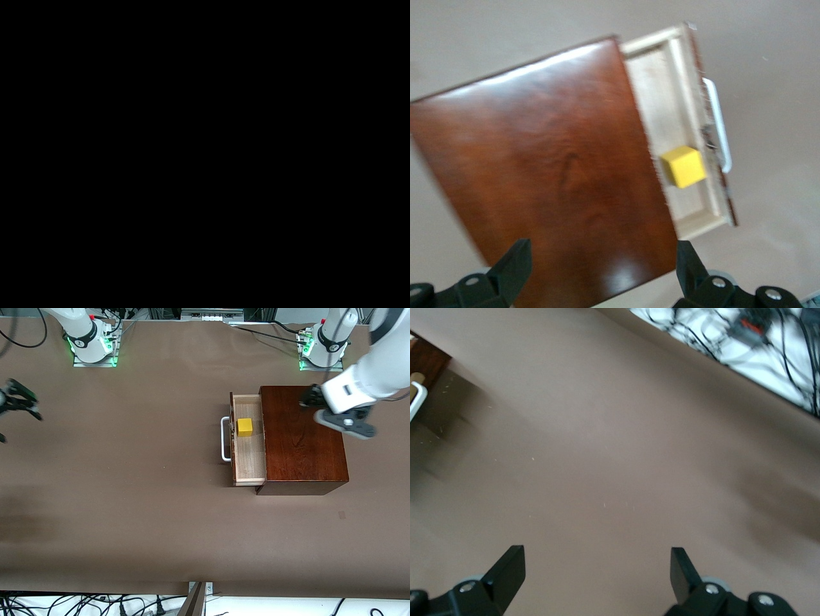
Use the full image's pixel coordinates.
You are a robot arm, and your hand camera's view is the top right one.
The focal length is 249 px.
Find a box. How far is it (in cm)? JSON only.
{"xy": [538, 179], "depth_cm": 30.7}
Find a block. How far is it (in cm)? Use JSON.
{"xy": [683, 166], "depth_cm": 39.7}
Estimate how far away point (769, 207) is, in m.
0.65
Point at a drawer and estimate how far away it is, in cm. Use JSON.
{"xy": [666, 90], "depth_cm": 40.9}
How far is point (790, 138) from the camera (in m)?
0.61
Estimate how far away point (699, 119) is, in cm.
38.8
